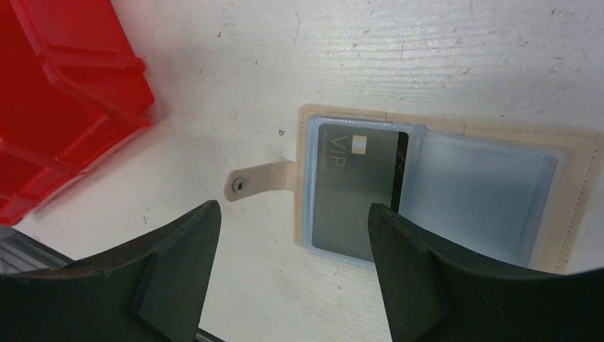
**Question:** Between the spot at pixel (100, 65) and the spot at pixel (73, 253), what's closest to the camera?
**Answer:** The spot at pixel (100, 65)

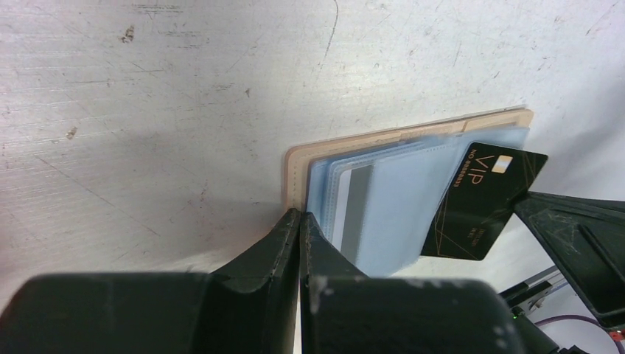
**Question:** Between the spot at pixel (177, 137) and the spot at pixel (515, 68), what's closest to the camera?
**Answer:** The spot at pixel (177, 137)

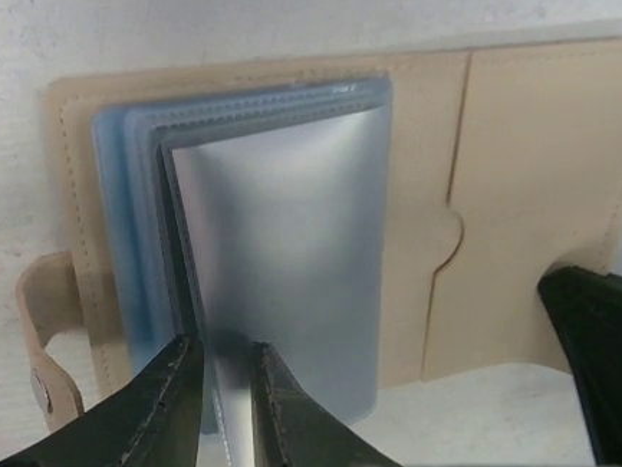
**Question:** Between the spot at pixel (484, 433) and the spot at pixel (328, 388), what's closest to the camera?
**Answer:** The spot at pixel (328, 388)

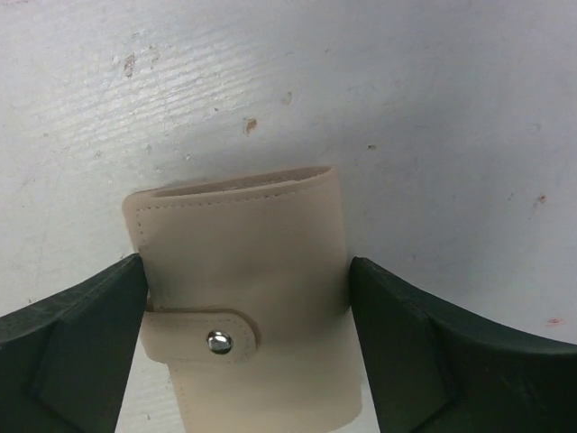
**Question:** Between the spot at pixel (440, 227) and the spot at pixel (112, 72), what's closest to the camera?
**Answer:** The spot at pixel (112, 72)

